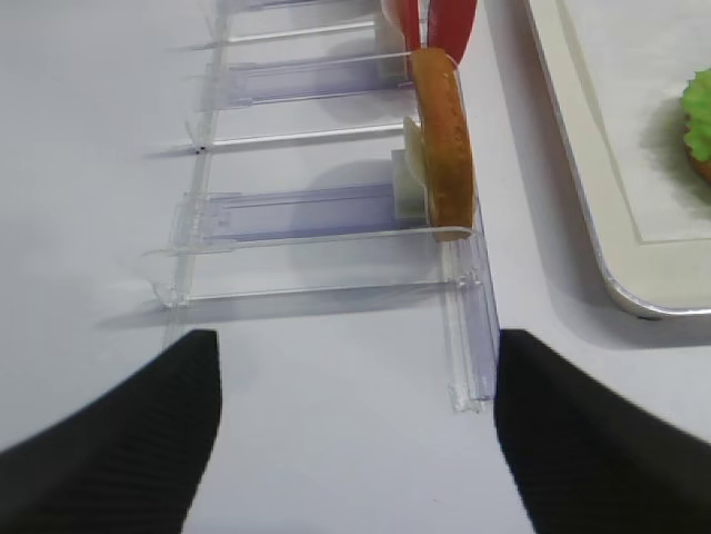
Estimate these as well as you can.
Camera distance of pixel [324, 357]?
The photo places pixel [324, 357] at a depth of 30.0 cm.
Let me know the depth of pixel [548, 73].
The depth at pixel [548, 73] is 35.9 cm.
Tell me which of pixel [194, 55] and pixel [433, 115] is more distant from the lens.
Of pixel [194, 55] and pixel [433, 115], the camera is farther from pixel [194, 55].
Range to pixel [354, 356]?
Along the camera's viewing axis, pixel [354, 356] is 29.9 cm out.
